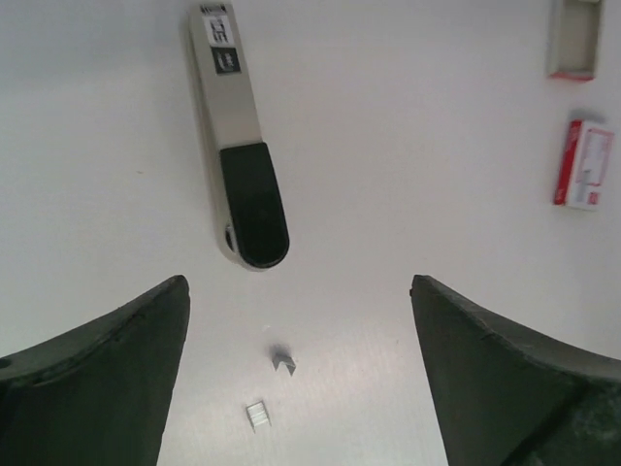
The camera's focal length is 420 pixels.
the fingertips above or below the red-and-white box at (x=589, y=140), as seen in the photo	below
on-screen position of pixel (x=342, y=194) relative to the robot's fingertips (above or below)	above
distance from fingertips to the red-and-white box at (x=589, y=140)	30.5 centimetres
